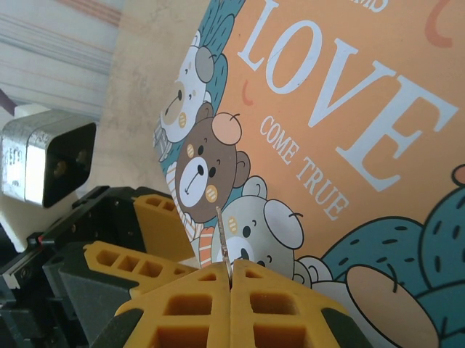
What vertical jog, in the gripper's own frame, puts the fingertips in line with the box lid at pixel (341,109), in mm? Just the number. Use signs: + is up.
52
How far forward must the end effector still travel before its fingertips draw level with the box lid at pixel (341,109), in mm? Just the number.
12
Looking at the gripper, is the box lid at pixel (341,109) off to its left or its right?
right
